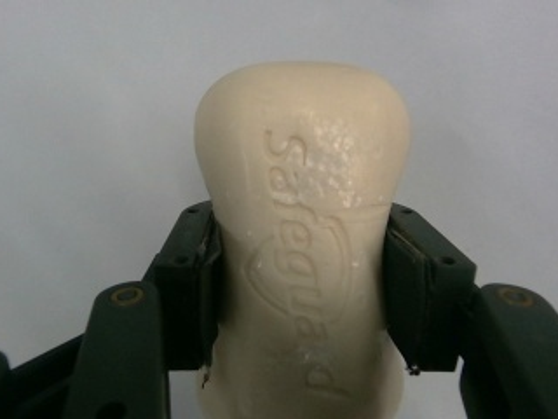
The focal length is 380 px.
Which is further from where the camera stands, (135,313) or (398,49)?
(398,49)

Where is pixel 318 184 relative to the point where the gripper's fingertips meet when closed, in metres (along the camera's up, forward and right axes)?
(0.011, -0.046, 0.002)

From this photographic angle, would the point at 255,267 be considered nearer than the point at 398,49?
Yes

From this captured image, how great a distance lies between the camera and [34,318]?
0.506 ft

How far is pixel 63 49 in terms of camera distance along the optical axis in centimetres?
16.3

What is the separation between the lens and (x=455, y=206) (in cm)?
15.9

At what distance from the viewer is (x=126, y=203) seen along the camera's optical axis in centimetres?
15.8

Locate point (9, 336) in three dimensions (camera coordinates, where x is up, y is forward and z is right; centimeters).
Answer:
(-5.3, 15.3, -11.3)

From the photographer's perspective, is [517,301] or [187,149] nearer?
[517,301]

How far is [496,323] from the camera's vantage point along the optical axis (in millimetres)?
61

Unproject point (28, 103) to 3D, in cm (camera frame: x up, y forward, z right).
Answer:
(4.6, 16.1, -11.0)

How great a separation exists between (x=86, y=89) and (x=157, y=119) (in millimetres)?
35

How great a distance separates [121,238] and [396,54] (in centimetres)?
14.1

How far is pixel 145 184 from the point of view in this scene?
0.159 meters

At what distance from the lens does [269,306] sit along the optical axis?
7.0 centimetres

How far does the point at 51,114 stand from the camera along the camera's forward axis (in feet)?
0.527

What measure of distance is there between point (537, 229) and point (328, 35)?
4.68 inches

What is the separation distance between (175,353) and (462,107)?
0.151 m

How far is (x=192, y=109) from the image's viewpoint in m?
0.161

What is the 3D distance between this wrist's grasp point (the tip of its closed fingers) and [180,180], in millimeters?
68

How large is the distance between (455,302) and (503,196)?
4.35 inches

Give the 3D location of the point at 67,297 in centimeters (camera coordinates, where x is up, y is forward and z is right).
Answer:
(-3.7, 15.5, -8.9)

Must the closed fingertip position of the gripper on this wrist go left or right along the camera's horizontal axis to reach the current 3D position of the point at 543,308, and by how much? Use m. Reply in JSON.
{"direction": "right", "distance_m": 0.039}

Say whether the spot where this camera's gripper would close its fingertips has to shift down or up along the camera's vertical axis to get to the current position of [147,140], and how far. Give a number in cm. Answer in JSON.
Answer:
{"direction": "up", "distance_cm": 3.6}

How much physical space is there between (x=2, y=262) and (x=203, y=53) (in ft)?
0.406
